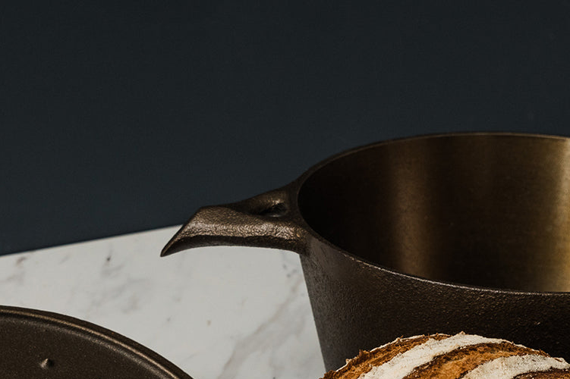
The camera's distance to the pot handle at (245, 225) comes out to 82.8 cm.
